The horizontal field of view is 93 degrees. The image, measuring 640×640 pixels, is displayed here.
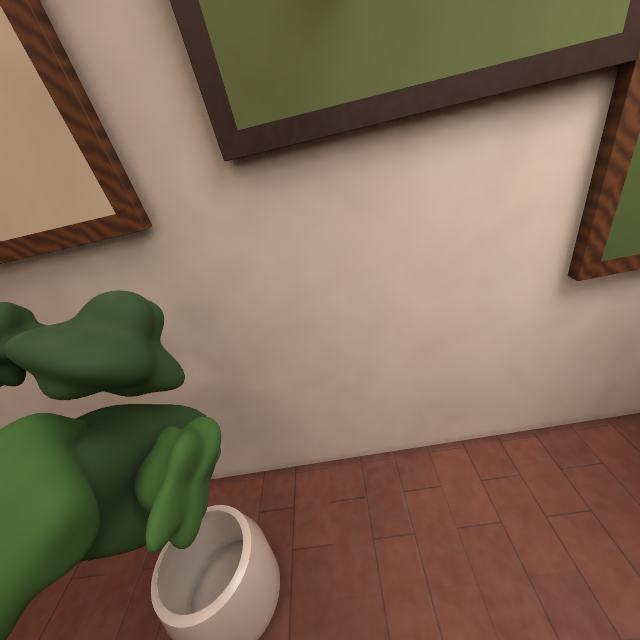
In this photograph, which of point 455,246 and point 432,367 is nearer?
point 455,246

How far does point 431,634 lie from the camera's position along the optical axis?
0.876m

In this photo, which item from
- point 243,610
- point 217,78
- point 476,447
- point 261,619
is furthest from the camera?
point 476,447

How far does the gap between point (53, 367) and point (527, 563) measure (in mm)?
1369

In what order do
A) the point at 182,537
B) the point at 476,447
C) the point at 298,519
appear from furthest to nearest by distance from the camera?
the point at 476,447
the point at 298,519
the point at 182,537

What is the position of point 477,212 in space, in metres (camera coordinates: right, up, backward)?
(0.423, 0.289, -0.819)

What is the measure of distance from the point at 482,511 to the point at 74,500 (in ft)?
4.026

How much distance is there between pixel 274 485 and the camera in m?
1.349

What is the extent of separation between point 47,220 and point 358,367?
0.978 metres

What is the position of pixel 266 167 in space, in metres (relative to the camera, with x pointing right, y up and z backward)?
(-0.131, 0.373, -0.745)

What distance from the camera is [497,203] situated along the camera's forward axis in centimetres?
80.8

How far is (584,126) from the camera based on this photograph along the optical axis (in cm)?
72.0

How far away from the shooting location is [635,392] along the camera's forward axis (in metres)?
1.212

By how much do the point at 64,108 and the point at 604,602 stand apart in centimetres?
183.6

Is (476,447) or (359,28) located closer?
(359,28)

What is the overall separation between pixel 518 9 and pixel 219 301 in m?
0.941

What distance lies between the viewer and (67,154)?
683 millimetres

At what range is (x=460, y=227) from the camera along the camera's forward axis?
0.839 m

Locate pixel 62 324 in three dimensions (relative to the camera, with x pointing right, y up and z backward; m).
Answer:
(-0.472, -0.008, -0.558)

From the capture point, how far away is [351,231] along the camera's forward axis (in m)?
0.835

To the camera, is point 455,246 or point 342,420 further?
point 342,420

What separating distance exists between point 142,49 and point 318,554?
1519 millimetres

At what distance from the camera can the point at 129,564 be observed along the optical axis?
3.942 ft
